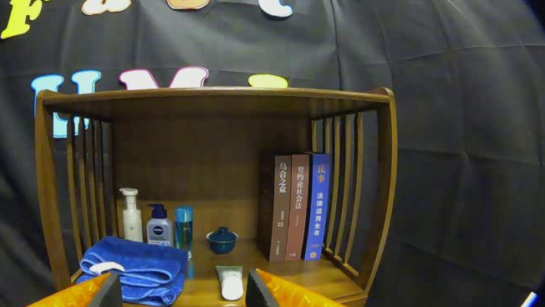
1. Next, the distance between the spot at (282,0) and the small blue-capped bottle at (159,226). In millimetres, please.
1240 mm
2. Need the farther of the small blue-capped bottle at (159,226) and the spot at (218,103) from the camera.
the small blue-capped bottle at (159,226)
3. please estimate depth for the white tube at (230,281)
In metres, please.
0.433 m
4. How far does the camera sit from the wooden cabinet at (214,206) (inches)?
27.2 in
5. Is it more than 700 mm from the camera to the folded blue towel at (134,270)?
no
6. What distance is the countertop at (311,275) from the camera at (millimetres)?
504 mm
